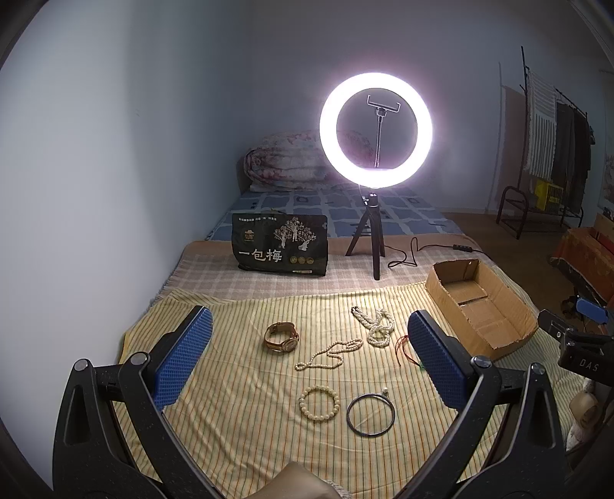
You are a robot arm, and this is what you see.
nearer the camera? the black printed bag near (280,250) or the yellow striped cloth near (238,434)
The yellow striped cloth, it seems.
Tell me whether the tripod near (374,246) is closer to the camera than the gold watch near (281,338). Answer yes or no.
No
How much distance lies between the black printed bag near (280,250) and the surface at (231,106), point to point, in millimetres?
Around 926 millimetres, point to point.
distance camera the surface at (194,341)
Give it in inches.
Maybe 3.6 inches.
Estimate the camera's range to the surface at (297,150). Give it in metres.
Estimated at 1.199 metres.
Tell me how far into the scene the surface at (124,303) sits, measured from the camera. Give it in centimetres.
I'd say 37.3 centimetres.
